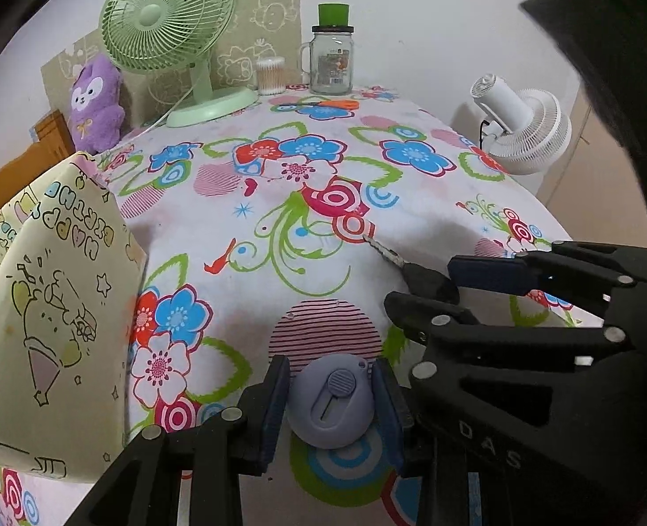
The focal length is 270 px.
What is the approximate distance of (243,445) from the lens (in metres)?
0.06

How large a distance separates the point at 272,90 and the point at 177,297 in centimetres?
46.2

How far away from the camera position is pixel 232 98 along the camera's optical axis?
1.258 ft

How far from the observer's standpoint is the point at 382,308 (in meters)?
0.14

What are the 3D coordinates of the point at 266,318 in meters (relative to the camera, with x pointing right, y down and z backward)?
(-0.030, 0.029, -0.141)

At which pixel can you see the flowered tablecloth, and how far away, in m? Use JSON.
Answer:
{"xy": [281, 206], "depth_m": 0.202}

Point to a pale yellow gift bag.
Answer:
(55, 303)

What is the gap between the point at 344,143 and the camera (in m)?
0.28

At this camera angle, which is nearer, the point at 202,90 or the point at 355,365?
the point at 355,365

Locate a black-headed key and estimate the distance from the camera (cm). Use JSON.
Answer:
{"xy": [414, 272], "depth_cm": 15.2}

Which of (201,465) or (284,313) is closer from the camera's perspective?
(201,465)

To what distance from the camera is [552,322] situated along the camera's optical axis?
0.428ft

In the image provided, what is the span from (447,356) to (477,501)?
0.266 feet

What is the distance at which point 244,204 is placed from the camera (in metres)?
0.21

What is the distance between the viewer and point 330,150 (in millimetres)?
265

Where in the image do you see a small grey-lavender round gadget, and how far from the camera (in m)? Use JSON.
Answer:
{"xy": [332, 400], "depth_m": 0.103}

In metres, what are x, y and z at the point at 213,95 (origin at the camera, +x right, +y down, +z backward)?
(-0.200, -0.313, -0.402)

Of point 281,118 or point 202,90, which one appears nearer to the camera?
point 281,118

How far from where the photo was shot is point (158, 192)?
230mm

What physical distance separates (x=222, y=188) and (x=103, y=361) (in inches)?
6.73

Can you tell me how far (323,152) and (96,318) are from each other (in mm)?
240
